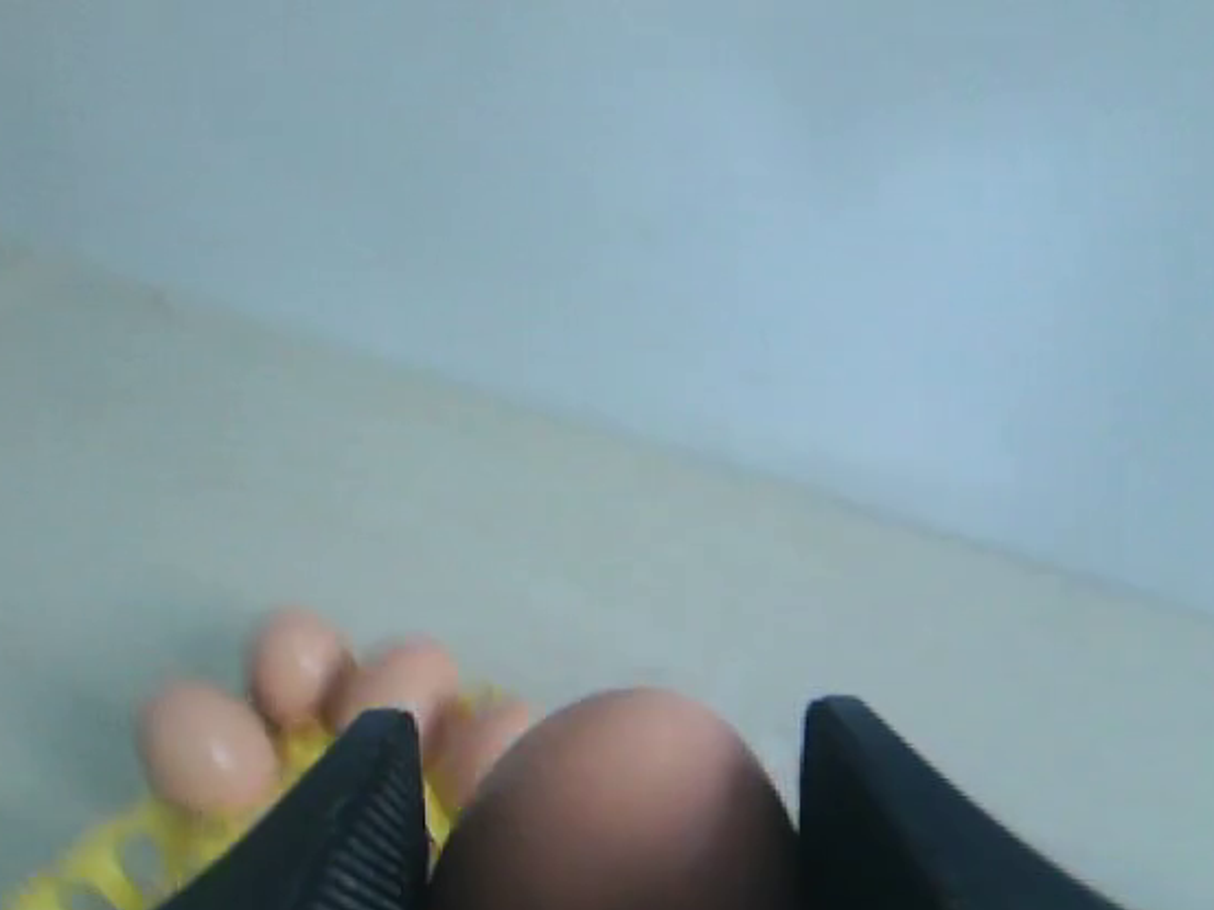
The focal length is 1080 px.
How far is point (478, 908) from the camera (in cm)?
10.1
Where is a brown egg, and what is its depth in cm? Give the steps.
Position in the image: (207, 746)
Edge pixels: (139, 748), (272, 748)
Apparent size = 272 − 139 = 133 px
Physical size ≈ 4.8 cm
Depth = focal length × physical size / apparent size = 1080 × 4.8 / 133 = 39.0 cm
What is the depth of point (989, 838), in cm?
8.6
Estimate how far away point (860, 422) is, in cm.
53.4
